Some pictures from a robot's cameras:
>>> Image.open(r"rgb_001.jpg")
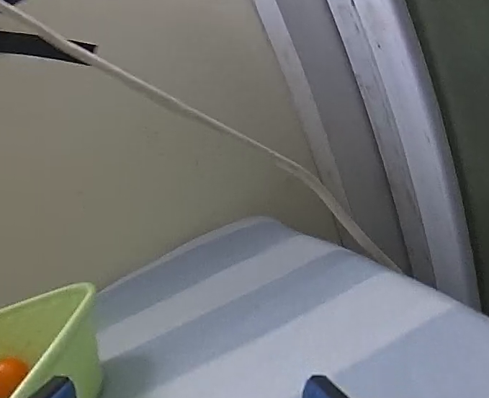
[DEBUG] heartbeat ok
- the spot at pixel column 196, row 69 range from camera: 45.4 centimetres
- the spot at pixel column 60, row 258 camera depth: 44.0 centimetres
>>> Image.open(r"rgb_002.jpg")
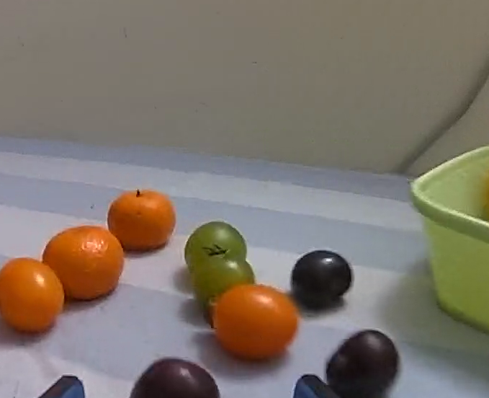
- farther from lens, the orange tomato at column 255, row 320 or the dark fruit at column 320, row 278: the dark fruit
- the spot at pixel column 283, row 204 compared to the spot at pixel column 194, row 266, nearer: the spot at pixel column 194, row 266
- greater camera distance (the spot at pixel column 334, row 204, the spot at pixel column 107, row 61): the spot at pixel column 107, row 61
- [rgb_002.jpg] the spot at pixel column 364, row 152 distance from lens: 45.8 centimetres
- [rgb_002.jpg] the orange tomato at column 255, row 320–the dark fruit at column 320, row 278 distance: 4.9 centimetres
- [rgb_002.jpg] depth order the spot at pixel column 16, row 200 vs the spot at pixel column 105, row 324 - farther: the spot at pixel column 16, row 200
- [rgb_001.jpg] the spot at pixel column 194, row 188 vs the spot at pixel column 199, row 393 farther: the spot at pixel column 194, row 188
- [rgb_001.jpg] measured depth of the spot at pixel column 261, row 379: 25.0 centimetres
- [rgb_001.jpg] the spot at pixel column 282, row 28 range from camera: 42.9 centimetres
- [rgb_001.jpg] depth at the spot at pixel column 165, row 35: 44.0 centimetres
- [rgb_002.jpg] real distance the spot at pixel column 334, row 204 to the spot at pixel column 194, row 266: 15.4 centimetres
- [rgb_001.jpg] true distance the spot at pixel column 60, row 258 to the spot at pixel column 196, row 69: 20.1 centimetres
